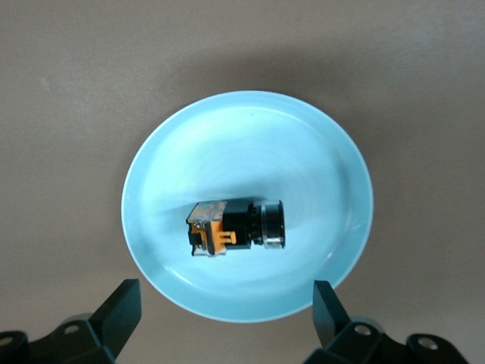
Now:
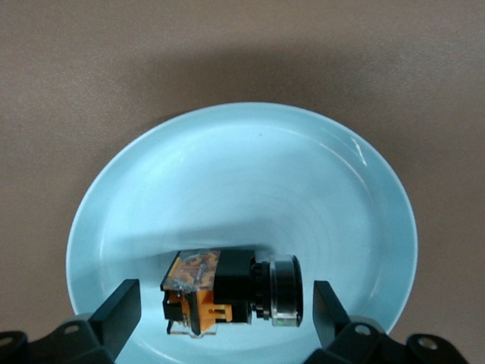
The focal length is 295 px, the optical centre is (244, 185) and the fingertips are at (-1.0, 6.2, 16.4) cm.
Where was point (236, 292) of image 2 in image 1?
[237, 223]
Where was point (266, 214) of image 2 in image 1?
[259, 173]
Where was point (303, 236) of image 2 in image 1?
[288, 189]
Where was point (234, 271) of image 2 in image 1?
[236, 210]
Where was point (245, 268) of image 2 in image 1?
[243, 207]
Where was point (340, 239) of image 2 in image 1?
[316, 190]
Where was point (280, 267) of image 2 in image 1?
[269, 208]
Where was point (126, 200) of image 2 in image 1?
[159, 166]
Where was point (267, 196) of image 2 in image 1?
[259, 159]
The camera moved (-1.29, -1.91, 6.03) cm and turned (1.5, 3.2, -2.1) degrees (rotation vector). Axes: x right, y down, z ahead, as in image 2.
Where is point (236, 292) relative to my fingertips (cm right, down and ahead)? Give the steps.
In image 1: (237, 223)
Lens distortion: small
Corrected for the turn = (237, 223) rotated by (-1.5, -3.2, 2.1) degrees = (219, 230)
Disparity in y = 230 − 292 = -62 px
Pixels from centre = 230 − 185 = 45 px
Depth = (focal length × move down − pixels from centre × move ahead) / disparity = (295 × (-1.91) − 45 × 6.03) / (-62) = (-563.45 − 271.35) / (-62) = -834.8 / (-62) = 13.5 cm
Right of the camera = (x − centre x) × depth / focal length = (236 − 244) × 13.5 / 295 = -0.4 cm
Down from the camera = (y − centre y) × depth / focal length = (292 − 185) × 13.5 / 295 = 4.9 cm
Offset = (right, down, depth) − fingertips = (-0.4, 4.9, 13.5) − (-1.0, 6.2, 16.4) = (0.6, -1.3, -2.9) cm
Would closing now pinch that exact spot? maybe
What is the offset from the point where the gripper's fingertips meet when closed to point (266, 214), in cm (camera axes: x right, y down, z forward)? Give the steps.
In image 1: (259, 173)
Lens distortion: small
Corrected for the turn = (259, 173) rotated by (-1.5, -3.2, 2.1) degrees = (243, 181)
Disparity in y = 181 − 214 = -33 px
Pixels from centre = 181 − 185 = -4 px
Depth = (focal length × move down − pixels from centre × move ahead) / disparity = (295 × (-1.91) − (-4) × 6.03) / (-33) = (-563.45 − (-24.12)) / (-33) = -539.33 / (-33) = 16.3 cm
Right of the camera = (x − centre x) × depth / focal length = (266 − 244) × 16.3 / 295 = 1.2 cm
Down from the camera = (y − centre y) × depth / focal length = (214 − 185) × 16.3 / 295 = 1.6 cm
Offset = (right, down, depth) − fingertips = (1.2, 1.6, 16.3) − (-1.0, 6.2, 16.4) = (2.2, -4.6, -0.1) cm
Would closing now pinch that exact spot? no
